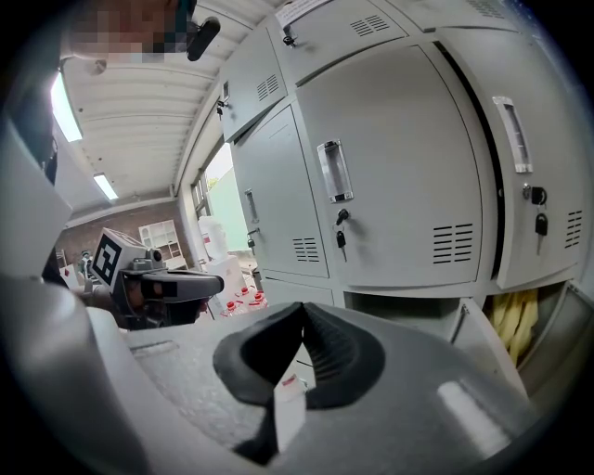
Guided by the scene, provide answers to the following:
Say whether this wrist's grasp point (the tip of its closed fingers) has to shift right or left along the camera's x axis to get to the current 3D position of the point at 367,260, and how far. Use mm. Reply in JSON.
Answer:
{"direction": "right", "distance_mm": 131}

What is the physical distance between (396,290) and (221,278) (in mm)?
302

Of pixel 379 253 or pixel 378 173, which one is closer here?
pixel 378 173

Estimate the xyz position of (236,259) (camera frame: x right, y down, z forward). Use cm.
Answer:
(-70.0, 28.3, 148.3)

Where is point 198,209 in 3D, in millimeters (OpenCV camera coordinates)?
(-2709, -677, 3276)

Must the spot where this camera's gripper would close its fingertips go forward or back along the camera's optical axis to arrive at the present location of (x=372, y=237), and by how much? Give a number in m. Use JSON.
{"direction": "forward", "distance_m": 0.115}

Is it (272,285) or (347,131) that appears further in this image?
(272,285)

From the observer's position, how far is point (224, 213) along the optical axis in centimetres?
236.9

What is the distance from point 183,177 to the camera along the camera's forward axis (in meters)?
2.839

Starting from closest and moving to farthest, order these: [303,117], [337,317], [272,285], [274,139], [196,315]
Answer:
[337,317] < [196,315] < [303,117] < [274,139] < [272,285]

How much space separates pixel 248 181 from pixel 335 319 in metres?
0.442

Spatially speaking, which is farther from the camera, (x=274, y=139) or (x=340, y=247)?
(x=274, y=139)

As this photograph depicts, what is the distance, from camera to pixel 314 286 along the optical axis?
356 millimetres

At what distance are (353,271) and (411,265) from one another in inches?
4.14

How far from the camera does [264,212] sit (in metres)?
0.401

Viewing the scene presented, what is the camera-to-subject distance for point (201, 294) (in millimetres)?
153

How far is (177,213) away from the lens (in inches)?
136.19

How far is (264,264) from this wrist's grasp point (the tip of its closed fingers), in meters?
0.389

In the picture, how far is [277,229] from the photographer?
0.388 metres

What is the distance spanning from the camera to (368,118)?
0.172 metres

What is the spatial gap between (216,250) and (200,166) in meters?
2.504

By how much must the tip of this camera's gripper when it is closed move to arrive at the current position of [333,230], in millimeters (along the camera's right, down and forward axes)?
(73, -60, 150)

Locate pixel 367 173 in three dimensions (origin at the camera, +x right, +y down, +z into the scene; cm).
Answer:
(11.0, -9.7, 20.1)

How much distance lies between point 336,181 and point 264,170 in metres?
0.223

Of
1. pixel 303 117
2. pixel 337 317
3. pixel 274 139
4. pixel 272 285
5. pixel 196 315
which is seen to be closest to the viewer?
pixel 337 317

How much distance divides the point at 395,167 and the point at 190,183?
182.35 inches

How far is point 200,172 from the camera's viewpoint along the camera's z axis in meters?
2.730
